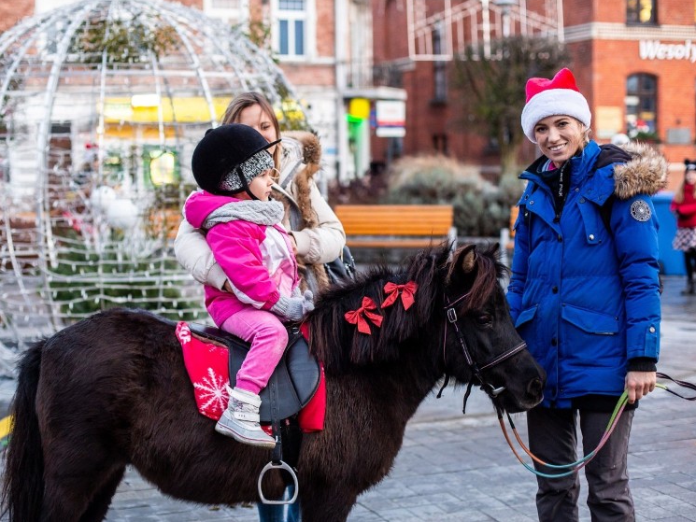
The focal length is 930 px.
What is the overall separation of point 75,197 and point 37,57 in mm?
3364

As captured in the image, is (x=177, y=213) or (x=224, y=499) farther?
(x=177, y=213)

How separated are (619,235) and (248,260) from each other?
137cm

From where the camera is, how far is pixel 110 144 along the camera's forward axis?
400 inches

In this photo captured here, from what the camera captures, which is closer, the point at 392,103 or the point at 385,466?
the point at 385,466

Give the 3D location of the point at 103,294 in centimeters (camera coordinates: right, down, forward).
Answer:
(-201, 28, 760)

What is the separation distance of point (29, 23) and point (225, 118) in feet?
13.9

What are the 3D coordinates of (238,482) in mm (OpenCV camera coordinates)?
(-399, 809, 3391)

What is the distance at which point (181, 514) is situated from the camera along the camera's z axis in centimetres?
507

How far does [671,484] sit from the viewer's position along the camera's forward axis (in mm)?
5364

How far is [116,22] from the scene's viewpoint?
8.03 m

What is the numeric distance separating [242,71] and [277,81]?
0.39 metres

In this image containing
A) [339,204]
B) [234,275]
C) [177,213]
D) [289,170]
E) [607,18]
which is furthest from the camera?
[607,18]

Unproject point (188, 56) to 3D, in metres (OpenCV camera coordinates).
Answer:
(-1.43, -1.83, 8.28)

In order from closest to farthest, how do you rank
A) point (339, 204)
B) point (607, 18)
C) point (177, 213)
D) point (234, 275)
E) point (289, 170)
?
point (234, 275) < point (289, 170) < point (177, 213) < point (339, 204) < point (607, 18)

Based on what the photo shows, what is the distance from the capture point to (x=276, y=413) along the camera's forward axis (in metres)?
3.34

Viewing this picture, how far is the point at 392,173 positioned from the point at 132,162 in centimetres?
1323

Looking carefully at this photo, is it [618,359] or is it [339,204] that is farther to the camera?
[339,204]

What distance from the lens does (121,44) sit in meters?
8.04

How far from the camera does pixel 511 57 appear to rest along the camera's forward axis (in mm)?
25389

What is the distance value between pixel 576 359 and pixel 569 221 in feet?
1.71

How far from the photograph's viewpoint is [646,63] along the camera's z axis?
29979 mm

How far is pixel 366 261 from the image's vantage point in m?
16.9
